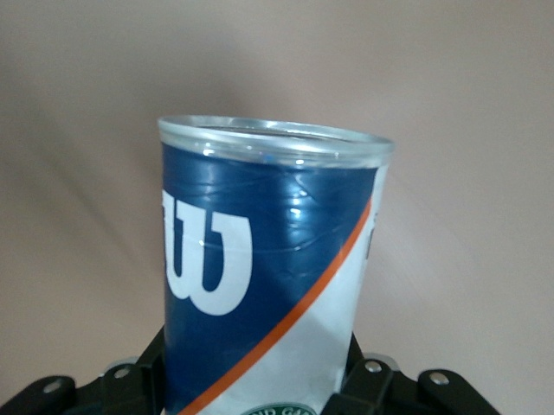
- Find which of the spot at (x=150, y=320) and the spot at (x=480, y=160) lies farther from the camera.
- the spot at (x=150, y=320)
- Which is the far one, the spot at (x=378, y=194) or the spot at (x=103, y=143)?
- the spot at (x=103, y=143)
